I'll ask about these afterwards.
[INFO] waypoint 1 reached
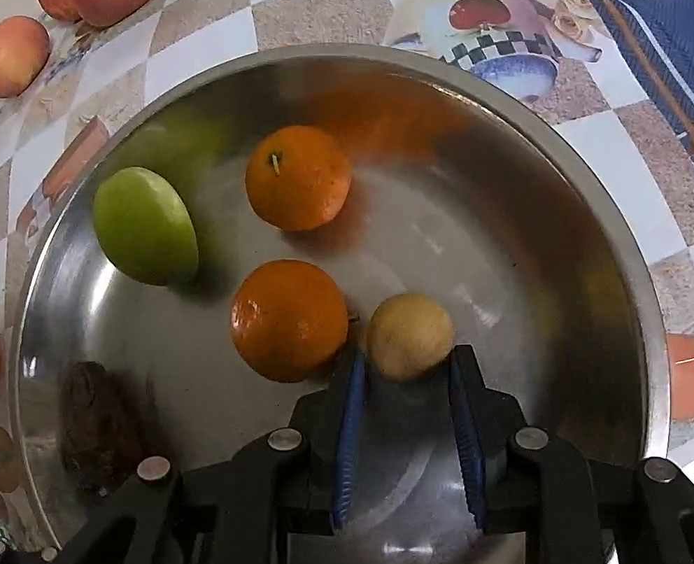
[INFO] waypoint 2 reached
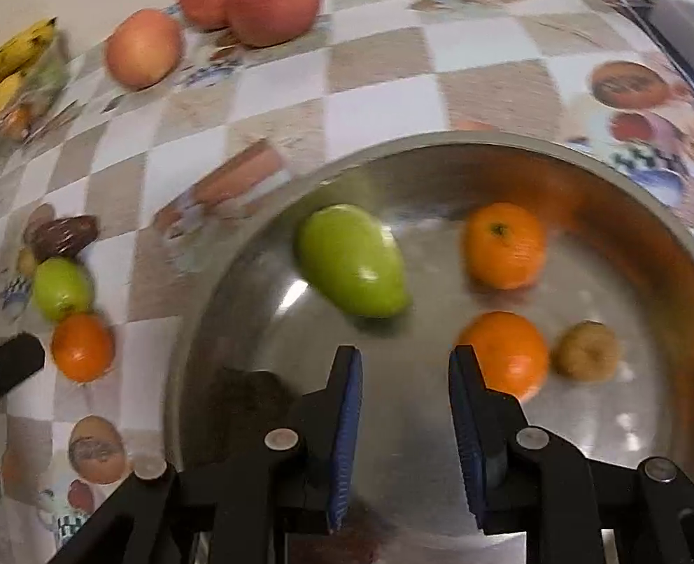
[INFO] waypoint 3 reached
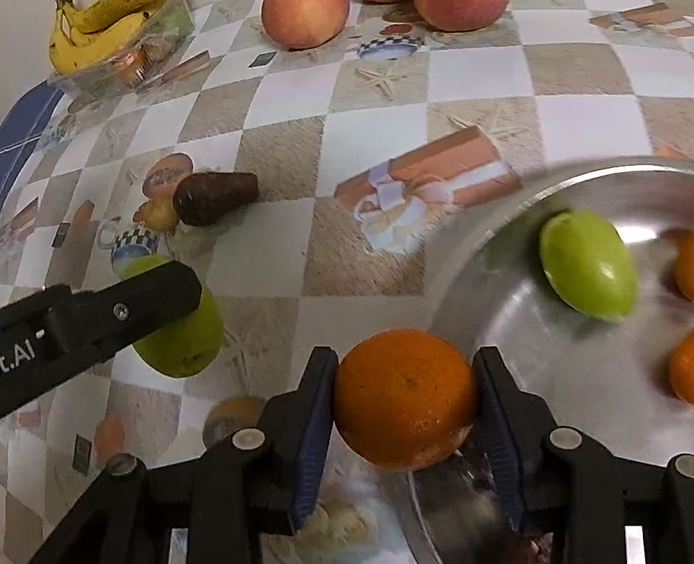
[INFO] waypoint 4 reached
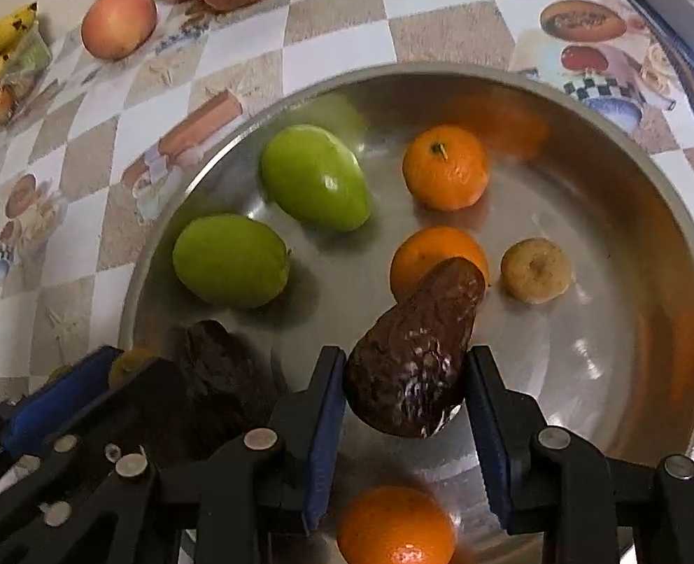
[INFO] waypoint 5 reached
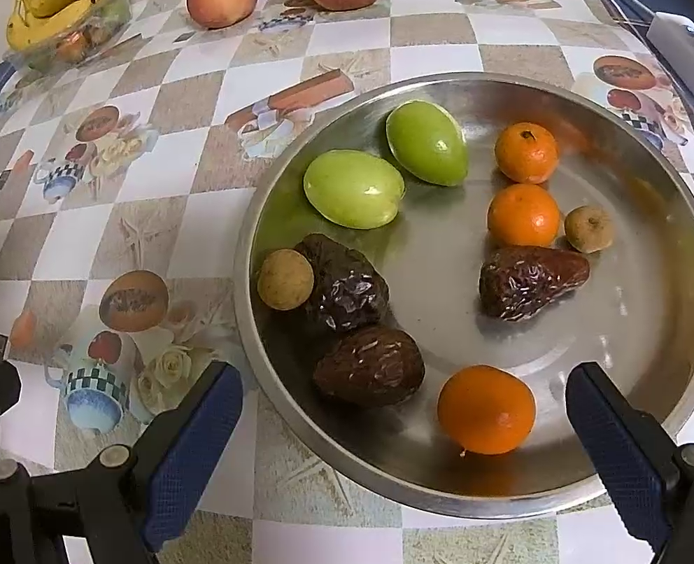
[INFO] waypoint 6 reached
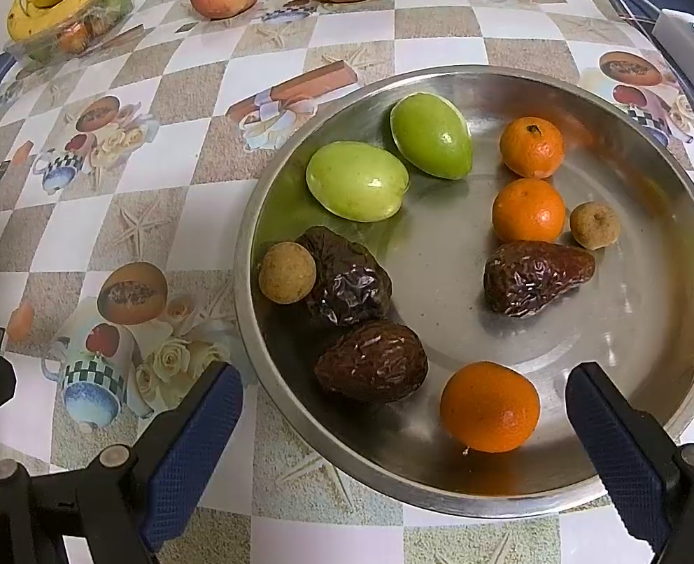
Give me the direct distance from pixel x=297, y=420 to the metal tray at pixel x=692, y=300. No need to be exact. 18 centimeters.
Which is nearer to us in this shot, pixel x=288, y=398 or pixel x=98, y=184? Pixel x=288, y=398.
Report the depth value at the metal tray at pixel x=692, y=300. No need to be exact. 15 centimeters.
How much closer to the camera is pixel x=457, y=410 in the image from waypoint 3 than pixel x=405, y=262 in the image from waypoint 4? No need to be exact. 5 centimeters.
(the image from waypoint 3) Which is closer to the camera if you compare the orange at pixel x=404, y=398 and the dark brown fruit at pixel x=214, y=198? The orange.
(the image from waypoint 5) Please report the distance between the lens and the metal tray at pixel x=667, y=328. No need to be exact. 16 centimeters.
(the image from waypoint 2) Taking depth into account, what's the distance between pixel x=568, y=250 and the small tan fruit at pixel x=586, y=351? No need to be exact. 5 centimeters.
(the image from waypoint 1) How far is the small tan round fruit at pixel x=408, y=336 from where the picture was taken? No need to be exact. 12 centimeters.
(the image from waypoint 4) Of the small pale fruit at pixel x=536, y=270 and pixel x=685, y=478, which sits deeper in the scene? The small pale fruit at pixel x=536, y=270.
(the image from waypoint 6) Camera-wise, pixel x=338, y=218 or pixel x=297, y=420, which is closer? Pixel x=297, y=420.
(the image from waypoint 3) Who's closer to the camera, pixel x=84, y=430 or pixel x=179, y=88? Pixel x=84, y=430.
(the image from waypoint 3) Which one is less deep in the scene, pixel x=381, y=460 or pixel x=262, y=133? Pixel x=381, y=460.
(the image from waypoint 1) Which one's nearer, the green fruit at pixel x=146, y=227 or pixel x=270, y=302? Pixel x=270, y=302.
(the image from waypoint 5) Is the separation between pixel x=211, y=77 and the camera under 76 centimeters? Yes.
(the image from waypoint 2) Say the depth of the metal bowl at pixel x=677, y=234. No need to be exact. 13 centimeters.
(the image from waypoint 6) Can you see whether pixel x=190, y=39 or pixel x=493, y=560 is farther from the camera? Pixel x=190, y=39.
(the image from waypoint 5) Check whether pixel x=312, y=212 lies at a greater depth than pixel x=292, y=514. Yes.
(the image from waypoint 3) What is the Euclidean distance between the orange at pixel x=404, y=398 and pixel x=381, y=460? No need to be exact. 2 centimeters.
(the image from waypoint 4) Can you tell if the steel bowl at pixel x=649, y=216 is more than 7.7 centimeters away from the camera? Yes.
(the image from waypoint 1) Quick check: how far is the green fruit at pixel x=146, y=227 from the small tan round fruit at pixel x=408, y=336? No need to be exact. 10 centimeters.
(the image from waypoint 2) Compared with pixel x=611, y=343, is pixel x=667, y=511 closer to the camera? Yes.
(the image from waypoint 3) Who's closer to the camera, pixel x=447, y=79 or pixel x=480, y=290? Pixel x=480, y=290.
